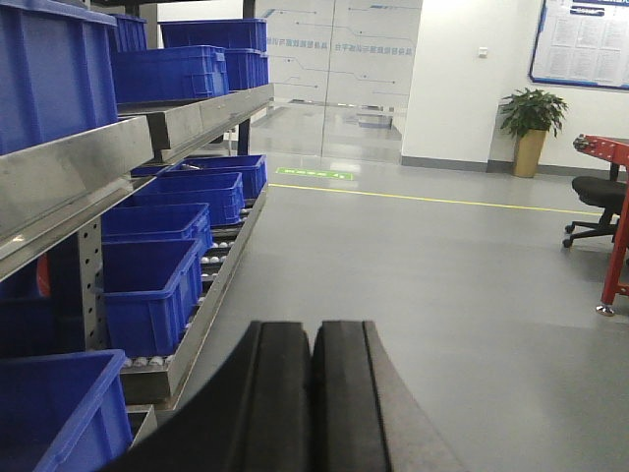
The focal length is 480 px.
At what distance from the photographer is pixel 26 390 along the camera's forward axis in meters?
0.812

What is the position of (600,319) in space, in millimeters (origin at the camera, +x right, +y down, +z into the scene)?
(1312, 463, 2143)

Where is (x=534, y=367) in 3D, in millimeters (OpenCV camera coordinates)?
(829, 550, 1747)

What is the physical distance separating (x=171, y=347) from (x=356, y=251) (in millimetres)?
1716

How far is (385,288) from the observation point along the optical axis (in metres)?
2.281

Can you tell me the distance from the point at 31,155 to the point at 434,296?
2.006 meters

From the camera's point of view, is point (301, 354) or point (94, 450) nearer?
point (301, 354)

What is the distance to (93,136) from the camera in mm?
613

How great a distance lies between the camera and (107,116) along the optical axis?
71.6 cm

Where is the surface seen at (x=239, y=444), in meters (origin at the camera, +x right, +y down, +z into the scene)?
(-0.010, 0.035, 0.074)

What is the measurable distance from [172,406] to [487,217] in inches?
118.28

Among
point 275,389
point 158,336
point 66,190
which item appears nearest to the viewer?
point 275,389

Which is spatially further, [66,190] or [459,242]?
[459,242]

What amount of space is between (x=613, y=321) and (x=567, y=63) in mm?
3855

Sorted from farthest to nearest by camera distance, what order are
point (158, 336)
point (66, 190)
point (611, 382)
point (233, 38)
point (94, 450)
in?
point (233, 38), point (611, 382), point (158, 336), point (94, 450), point (66, 190)

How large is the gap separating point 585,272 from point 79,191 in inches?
108.81

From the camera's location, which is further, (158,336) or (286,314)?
(286,314)

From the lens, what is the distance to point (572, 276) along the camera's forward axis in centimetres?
257.1

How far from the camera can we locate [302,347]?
102 mm

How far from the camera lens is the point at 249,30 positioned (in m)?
2.194

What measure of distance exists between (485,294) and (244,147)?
4.791 feet

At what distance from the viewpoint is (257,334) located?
10.6cm

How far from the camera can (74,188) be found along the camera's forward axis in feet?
1.858
